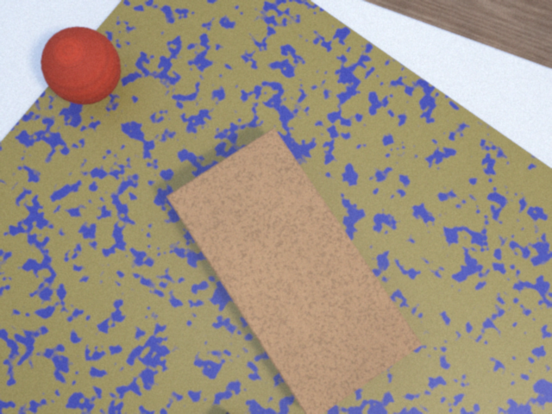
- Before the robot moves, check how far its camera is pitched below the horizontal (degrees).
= 81
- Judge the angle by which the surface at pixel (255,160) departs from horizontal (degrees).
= 0
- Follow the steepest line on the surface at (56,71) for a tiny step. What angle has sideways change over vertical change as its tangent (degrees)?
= 54
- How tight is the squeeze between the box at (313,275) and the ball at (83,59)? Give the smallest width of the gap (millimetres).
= 64
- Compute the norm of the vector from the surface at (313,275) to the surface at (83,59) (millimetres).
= 155
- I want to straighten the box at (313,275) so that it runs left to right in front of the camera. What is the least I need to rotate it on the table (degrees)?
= 57
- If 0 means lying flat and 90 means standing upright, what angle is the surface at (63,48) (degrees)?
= 8
